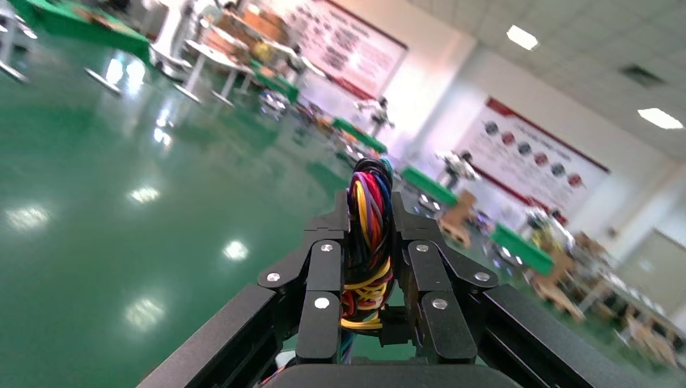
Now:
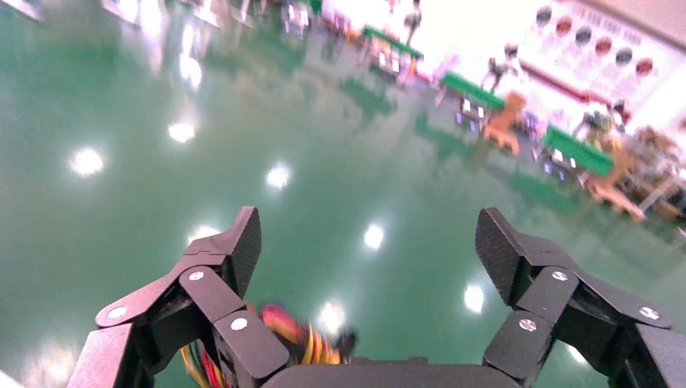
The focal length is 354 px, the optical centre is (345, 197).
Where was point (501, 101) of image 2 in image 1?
[455, 197]
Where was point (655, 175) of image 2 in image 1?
[591, 278]
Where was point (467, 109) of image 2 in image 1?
[424, 200]
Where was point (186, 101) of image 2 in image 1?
[152, 169]
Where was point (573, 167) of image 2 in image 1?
[519, 264]
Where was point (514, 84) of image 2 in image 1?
[467, 183]
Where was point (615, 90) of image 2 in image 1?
[552, 198]
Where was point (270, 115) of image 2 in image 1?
[234, 190]
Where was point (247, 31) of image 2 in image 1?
[226, 109]
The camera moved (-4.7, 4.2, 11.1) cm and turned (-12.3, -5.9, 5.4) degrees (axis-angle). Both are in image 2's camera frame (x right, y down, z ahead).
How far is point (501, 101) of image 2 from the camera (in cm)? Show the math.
Same point in image 1: (455, 197)
Lens distortion: small
Corrected for the turn = (455, 197) rotated by (12.3, 5.9, -5.4) degrees = (496, 105)
Disparity in x = 496 - 501 = -5 px, too small to triangulate
Estimated depth ~ 483.5 cm
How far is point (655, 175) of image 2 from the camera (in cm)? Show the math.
Same point in image 1: (591, 278)
Lens distortion: small
Corrected for the turn = (591, 278) rotated by (12.3, 5.9, -5.4) degrees = (647, 178)
Disparity in x = 647 - 655 = -8 px, too small to triangulate
Estimated depth ~ 520.8 cm
